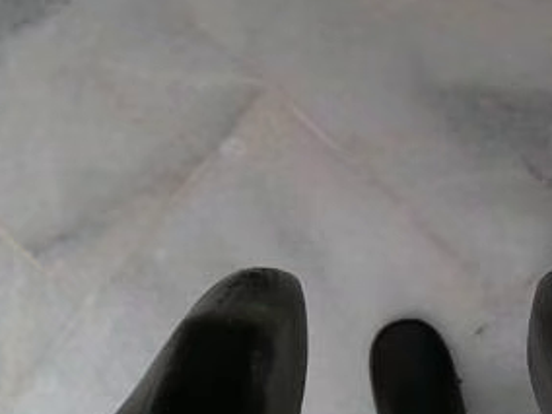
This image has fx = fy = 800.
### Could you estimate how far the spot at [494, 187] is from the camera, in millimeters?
~659mm

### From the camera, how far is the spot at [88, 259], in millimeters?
~713mm

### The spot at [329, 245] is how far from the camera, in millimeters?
~678mm

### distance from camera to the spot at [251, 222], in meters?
~0.691m

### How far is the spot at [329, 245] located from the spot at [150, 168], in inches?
~6.8in

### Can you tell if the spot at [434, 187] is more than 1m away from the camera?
No

